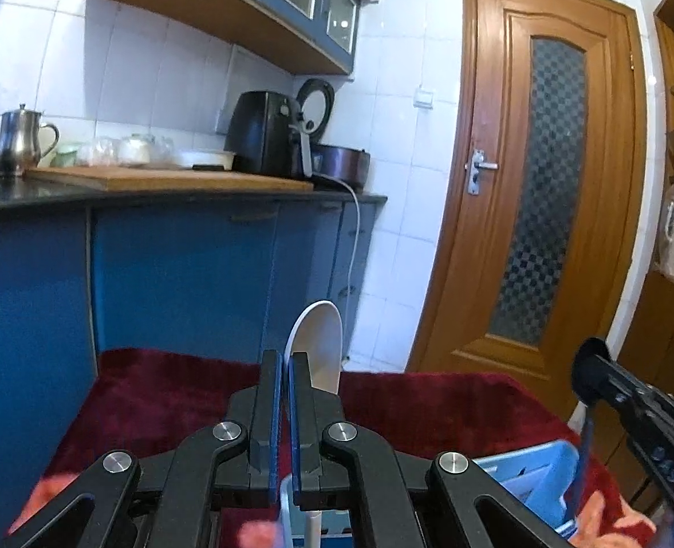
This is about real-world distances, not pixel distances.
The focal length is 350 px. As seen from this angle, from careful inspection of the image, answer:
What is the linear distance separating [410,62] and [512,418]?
1422 millimetres

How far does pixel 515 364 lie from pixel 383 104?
4.075 feet

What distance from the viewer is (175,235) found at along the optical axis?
53.2 centimetres

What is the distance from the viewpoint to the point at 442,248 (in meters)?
1.40

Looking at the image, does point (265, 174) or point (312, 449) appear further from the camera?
point (265, 174)

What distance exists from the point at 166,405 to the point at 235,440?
0.958ft

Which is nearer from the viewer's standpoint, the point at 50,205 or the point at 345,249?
the point at 50,205

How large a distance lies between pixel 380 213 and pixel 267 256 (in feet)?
2.64

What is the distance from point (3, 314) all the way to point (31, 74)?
66.8cm

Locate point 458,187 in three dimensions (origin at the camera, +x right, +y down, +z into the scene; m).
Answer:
(0.493, -0.339, 1.332)

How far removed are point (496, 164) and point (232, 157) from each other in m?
0.98

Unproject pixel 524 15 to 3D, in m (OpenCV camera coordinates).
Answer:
(0.846, -1.066, 1.037)

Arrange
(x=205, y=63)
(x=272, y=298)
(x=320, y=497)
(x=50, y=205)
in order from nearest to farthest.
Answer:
1. (x=320, y=497)
2. (x=50, y=205)
3. (x=272, y=298)
4. (x=205, y=63)

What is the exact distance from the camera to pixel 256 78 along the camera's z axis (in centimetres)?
127.0

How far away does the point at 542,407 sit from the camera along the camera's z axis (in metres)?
0.41

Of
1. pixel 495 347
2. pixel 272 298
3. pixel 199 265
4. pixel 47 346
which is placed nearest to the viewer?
pixel 47 346

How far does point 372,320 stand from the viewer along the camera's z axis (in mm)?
1606

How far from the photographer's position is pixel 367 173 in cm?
148.7

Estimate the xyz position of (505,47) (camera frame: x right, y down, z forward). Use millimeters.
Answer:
(731, -909, 1113)

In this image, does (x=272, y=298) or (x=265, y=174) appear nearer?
(x=272, y=298)

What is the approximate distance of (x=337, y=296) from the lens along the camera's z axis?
1.31 metres

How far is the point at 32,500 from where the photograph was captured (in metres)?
0.14

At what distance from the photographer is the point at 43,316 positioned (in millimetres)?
334
